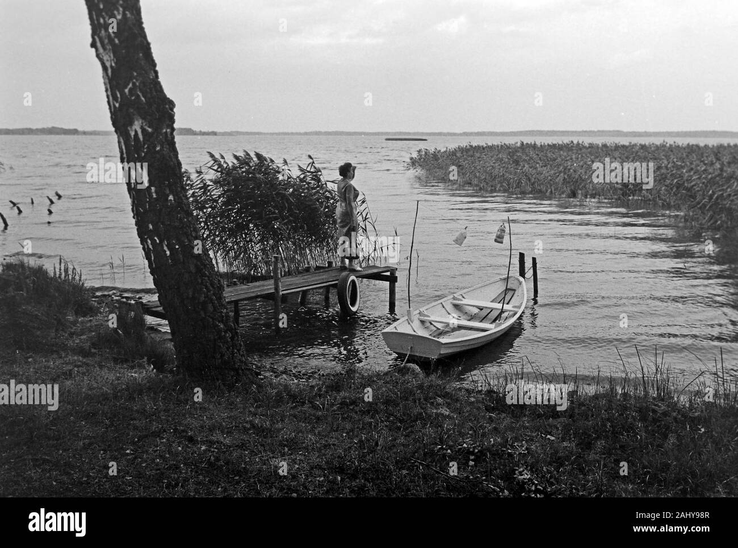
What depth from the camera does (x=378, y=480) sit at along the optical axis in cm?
616

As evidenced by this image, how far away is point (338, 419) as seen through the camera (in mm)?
7512

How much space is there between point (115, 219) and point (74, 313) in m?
26.8

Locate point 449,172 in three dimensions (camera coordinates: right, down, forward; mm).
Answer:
(6766, -8535, 55188)

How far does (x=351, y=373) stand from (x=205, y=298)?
94.3 inches

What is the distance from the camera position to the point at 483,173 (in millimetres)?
49875

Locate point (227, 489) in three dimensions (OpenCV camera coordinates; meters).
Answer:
(-1.28, 1.95, 5.96)

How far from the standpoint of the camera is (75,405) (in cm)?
750

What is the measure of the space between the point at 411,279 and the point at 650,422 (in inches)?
561

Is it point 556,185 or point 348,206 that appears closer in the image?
point 348,206

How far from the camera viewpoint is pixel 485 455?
21.7 feet

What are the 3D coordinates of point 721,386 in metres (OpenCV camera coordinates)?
(5.78, 1.85, 10.76)

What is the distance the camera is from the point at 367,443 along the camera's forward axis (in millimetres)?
6883

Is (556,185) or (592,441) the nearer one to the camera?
(592,441)

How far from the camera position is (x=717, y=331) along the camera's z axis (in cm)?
1496

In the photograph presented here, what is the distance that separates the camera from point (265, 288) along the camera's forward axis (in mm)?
14375

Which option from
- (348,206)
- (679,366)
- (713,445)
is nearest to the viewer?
(713,445)

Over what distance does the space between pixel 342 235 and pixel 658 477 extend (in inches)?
403

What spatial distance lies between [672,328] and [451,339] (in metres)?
6.34

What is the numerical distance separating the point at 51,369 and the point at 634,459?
24.6 feet

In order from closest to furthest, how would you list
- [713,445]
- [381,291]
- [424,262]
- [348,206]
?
[713,445], [348,206], [381,291], [424,262]

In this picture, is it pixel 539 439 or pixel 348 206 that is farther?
pixel 348 206

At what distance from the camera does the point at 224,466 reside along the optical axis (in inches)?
249
